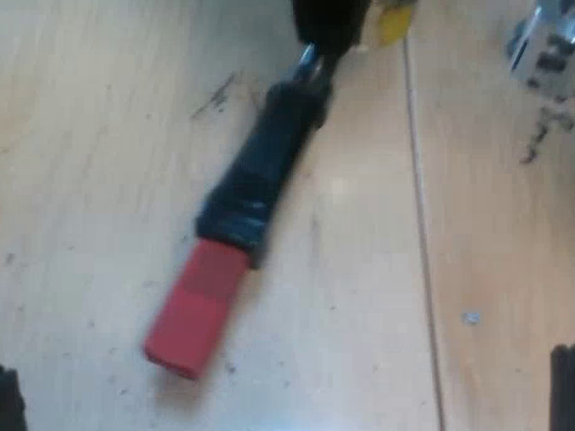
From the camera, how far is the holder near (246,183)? 0.294 m.
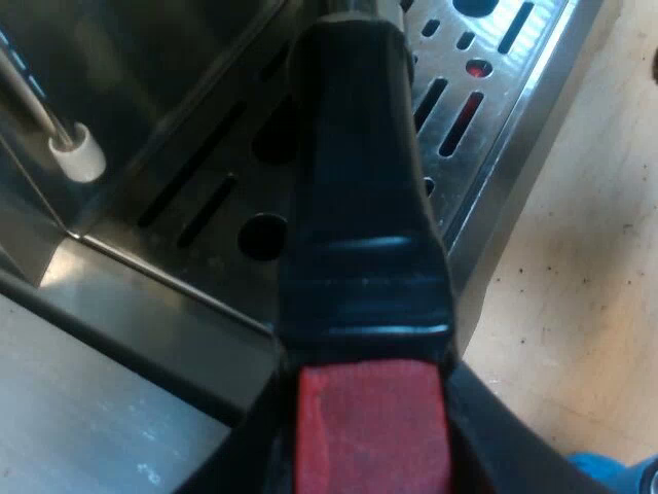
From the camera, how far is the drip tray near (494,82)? 0.252 m.
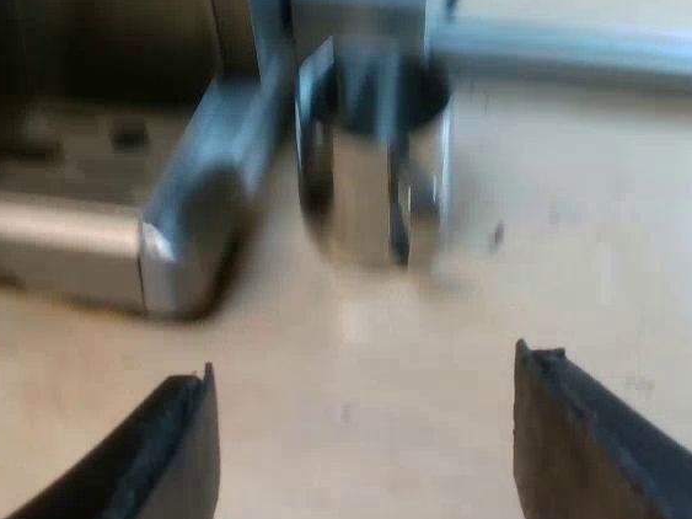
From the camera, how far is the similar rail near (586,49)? 0.470 m.
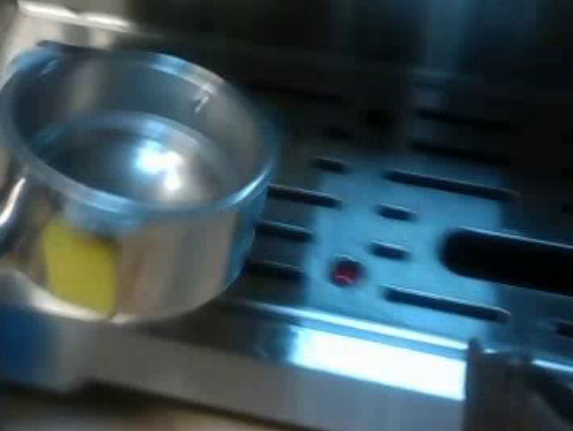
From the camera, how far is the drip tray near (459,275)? 0.319 m.
